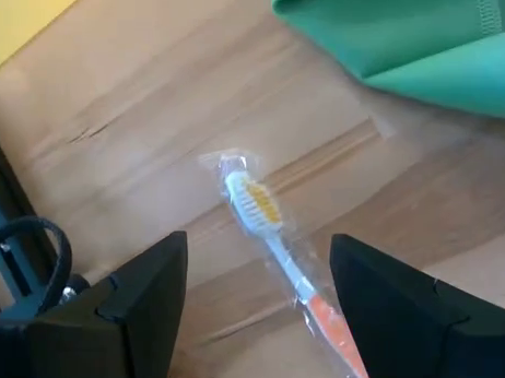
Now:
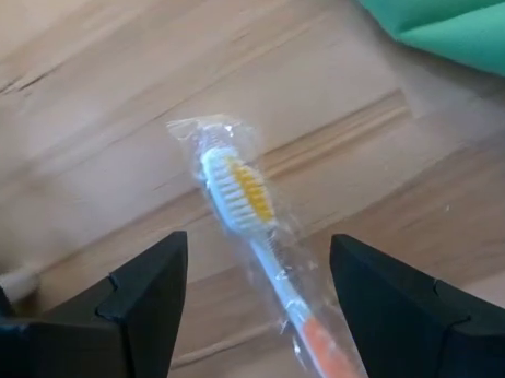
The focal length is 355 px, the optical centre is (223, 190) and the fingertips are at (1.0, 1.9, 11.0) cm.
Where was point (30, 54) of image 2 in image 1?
[95, 111]
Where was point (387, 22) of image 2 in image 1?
[354, 71]
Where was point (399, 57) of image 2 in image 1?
[369, 94]
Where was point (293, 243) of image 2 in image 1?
[297, 238]
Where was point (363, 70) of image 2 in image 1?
[342, 106]
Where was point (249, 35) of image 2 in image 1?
[255, 87]
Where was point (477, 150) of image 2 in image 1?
[433, 160]
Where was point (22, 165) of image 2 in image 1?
[94, 192]
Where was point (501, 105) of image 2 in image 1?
[449, 124]
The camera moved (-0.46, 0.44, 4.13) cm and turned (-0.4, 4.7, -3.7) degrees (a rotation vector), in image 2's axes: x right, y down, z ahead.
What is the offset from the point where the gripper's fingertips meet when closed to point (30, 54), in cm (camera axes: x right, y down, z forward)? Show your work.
In image 1: (95, 111)
Lens distortion: small
With the camera's turn undone = (95, 111) rotated by (0.4, -4.7, 3.7) degrees = (67, 96)
Shift in y = 96 - 54 = 42 px
Pixels from centre = 96 - 190 = -94 px
Depth = (focal length * move down - pixels from centre * move ahead) / shift = (355 * 0.44 - (-94) * 4.13) / 42 = (156.2 - (-388.22)) / 42 = 544.42 / 42 = 13.0 cm
Right of the camera: about -7.2 cm
Down from the camera: about -5.1 cm
Offset = (right, down, depth) - fingertips = (-7.2, -5.1, 13.0) - (1.0, 1.9, 11.0) = (-8.2, -7.0, 2.0) cm
Between the fingers? no
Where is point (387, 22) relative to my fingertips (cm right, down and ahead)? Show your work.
In image 1: (354, 71)
Lens distortion: small
With the camera's turn undone = (354, 71) rotated by (0.4, -4.7, 3.7) degrees = (329, 79)
Shift in x = 329 - 387 = -58 px
Pixels from centre = 329 - 223 = 106 px
Depth = (focal length * move right - pixels from centre * move ahead) / shift = (355 * (-0.46) - 106 * 4.13) / (-58) = (-163.3 - 437.78) / (-58) = -601.08 / (-58) = 10.4 cm
Right of the camera = (x - centre x) * depth / focal length = (387 - 223) * 10.4 / 355 = 4.8 cm
Down from the camera = (y - centre y) * depth / focal length = (22 - 190) * 10.4 / 355 = -4.9 cm
Offset = (right, down, depth) - fingertips = (4.8, -4.9, 10.4) - (1.0, 1.9, 11.0) = (3.8, -6.8, -0.6) cm
Between the fingers? no
